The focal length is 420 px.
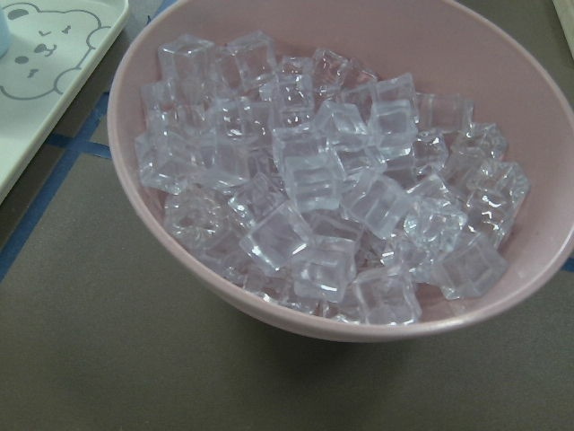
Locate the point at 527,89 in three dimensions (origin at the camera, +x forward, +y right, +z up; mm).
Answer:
(208, 120, 64)

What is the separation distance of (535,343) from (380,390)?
0.09m

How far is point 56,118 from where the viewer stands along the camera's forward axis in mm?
270

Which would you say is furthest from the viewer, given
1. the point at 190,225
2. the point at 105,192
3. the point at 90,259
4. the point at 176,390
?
the point at 105,192

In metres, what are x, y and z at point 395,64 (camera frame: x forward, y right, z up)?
(0.253, 0.065, 0.093)

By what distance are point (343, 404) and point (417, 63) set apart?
0.637ft

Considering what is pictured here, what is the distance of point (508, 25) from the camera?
15.13 inches

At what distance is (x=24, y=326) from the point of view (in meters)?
0.21

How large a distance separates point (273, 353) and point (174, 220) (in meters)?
0.09

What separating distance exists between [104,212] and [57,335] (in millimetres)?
73

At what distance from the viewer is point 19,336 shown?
0.21 m

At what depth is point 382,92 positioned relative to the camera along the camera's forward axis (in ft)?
0.76

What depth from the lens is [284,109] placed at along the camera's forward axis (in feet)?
0.74

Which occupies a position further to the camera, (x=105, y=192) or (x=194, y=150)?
(x=105, y=192)

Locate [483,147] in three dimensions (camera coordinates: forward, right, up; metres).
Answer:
(0.216, 0.102, 0.036)

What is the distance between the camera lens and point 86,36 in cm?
32.1

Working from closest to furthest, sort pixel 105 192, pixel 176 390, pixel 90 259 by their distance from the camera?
pixel 176 390, pixel 90 259, pixel 105 192

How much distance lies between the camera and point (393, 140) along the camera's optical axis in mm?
216

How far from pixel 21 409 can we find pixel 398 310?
17.7cm

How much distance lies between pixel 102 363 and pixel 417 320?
0.15m

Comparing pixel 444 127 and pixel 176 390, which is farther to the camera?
pixel 444 127

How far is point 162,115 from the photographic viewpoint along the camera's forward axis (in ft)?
0.61

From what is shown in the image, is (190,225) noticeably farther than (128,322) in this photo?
No
